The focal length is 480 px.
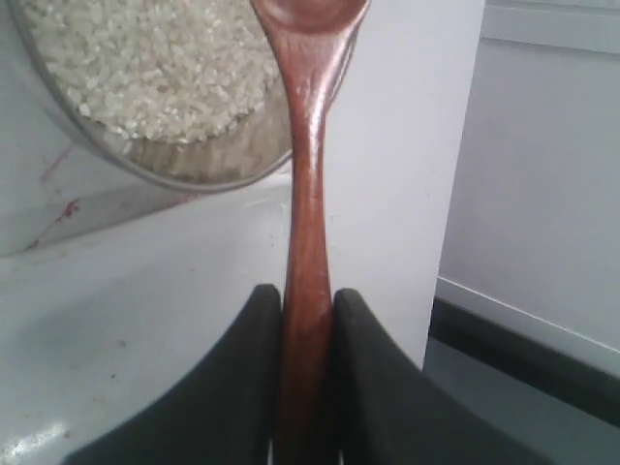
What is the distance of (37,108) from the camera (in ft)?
0.57

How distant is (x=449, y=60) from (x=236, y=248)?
313 millimetres

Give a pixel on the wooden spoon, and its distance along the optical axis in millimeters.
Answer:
(309, 185), 110 millimeters

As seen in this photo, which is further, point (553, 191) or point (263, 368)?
point (553, 191)

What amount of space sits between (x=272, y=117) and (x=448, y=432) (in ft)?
0.53

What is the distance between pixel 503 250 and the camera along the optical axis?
1027 millimetres

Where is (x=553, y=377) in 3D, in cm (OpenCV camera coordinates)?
(53.1, 36.1, 104.7)

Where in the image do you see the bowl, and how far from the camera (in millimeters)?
(209, 170), 179 millimeters

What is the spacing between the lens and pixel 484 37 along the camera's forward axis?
910 millimetres

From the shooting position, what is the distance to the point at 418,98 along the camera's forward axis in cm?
43.3

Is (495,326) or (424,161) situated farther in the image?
(495,326)

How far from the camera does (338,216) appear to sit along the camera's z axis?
0.36 m

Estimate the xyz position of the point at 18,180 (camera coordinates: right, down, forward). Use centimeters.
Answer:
(-10.4, -1.1, 17.3)

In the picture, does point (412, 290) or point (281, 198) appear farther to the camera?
point (412, 290)

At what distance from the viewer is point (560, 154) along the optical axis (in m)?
0.89

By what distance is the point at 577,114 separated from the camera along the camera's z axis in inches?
33.53

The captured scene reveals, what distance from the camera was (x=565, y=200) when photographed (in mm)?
912

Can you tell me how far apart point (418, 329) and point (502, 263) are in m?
0.53

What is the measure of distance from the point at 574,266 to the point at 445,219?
0.53 m
